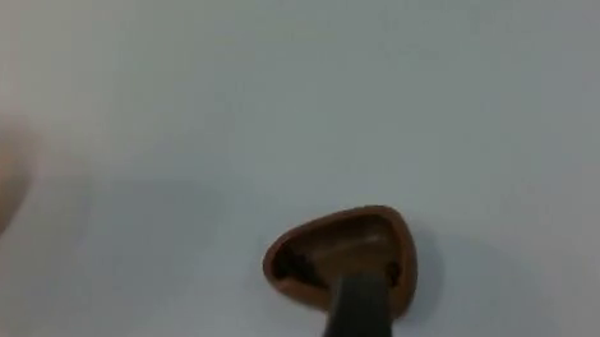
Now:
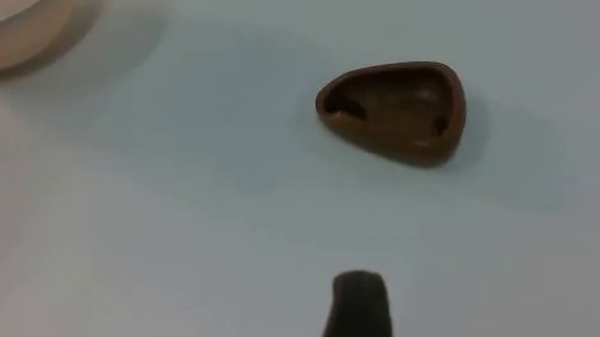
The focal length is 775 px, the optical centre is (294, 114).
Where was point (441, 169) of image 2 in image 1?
[402, 320]
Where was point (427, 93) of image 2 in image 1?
[375, 237]
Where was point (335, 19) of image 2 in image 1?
[272, 157]
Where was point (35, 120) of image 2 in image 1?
out of view
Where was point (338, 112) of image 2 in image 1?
[288, 278]
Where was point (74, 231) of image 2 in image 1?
out of view
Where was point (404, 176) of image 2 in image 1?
hidden
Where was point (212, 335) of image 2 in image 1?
out of view
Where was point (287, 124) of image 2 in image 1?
[238, 291]
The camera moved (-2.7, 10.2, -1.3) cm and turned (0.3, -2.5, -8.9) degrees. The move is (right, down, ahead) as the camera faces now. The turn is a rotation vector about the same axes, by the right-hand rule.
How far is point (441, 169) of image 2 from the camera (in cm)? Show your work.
Match in image 1: (402, 320)
Lens distortion: small
With the camera's turn undone = (402, 320) rotated by (-0.3, 2.5, 8.9) degrees = (403, 343)
Shift in y = 343 - 169 = 174 px
Pixels from centre = 343 - 114 = 229 px
Depth = (focal length * move down - pixels from centre * move ahead) / shift = (775 * 10.2 - 229 * (-1.3)) / 174 = (7905 - (-297.7)) / 174 = 8202.7 / 174 = 47.1 cm
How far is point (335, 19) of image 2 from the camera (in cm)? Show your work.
Match in image 1: (272, 157)
Lens distortion: small
With the camera's turn undone = (272, 157) rotated by (-0.3, 2.5, 8.9) degrees = (299, 160)
Shift in y = 160 - 19 = 141 px
Pixels from centre = 160 - 114 = 46 px
Depth = (focal length * move down - pixels from centre * move ahead) / shift = (775 * 10.2 - 46 * (-1.3)) / 141 = (7905 - (-59.8)) / 141 = 7964.8 / 141 = 56.5 cm
